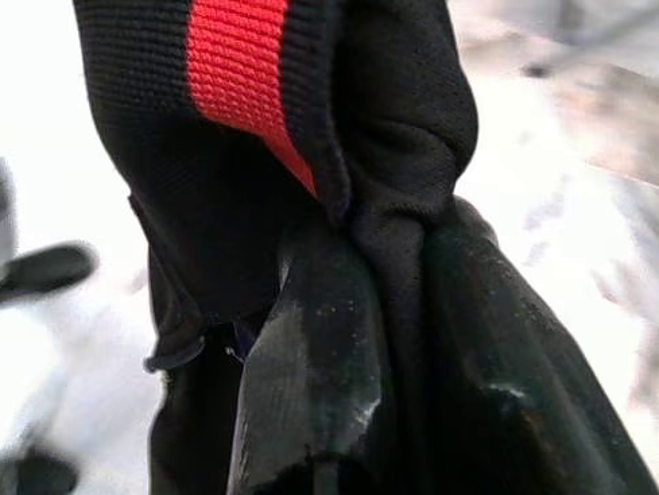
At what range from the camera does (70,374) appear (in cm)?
74.8

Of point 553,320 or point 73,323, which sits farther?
point 73,323

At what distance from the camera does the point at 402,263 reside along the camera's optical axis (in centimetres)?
6.7

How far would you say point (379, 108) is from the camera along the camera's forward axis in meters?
0.07

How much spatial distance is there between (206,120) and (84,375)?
77.8 cm

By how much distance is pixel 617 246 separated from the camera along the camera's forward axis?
3.518ft

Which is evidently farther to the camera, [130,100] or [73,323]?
[73,323]

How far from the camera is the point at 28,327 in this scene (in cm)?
75.5

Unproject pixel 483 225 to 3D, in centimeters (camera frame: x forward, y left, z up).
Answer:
(7.6, -2.2, 0.3)

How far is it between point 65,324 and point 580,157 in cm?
101.9

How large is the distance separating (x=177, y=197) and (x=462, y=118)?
4.8cm

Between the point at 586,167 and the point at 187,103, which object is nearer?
the point at 187,103

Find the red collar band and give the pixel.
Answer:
(252, 62)

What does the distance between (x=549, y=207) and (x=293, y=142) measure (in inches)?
42.55

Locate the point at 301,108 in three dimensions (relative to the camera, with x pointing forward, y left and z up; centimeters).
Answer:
(6.4, 0.3, 1.6)

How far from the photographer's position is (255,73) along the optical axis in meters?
0.06

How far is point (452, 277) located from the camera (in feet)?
0.21

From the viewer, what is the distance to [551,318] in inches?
2.47
